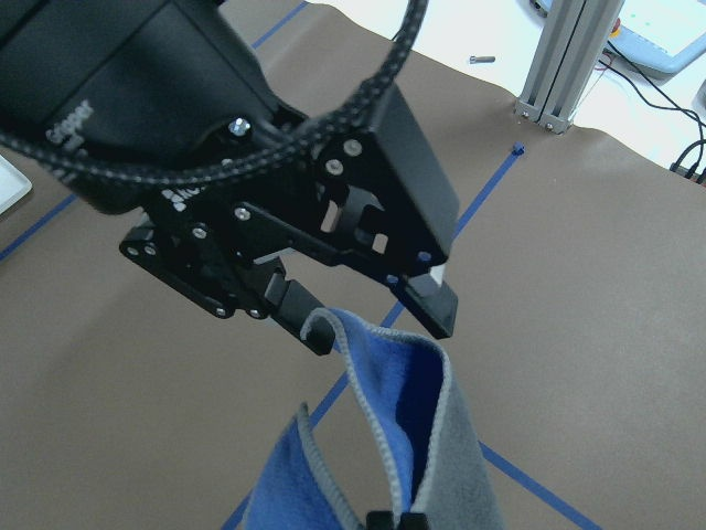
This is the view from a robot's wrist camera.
Taking point 404,455 as the reference, point 660,102 is farther away by 21.8 in.
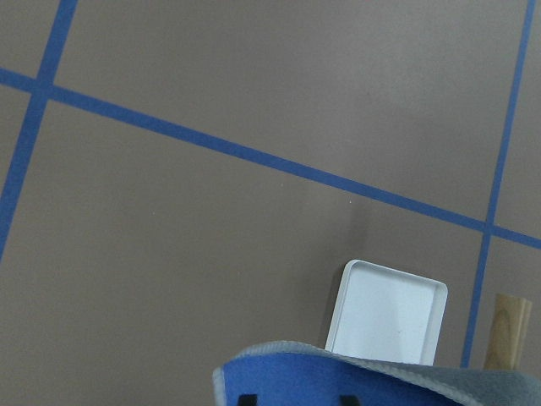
Taking point 144,290 as the reference, point 306,249 is farther away by 1.7 in.
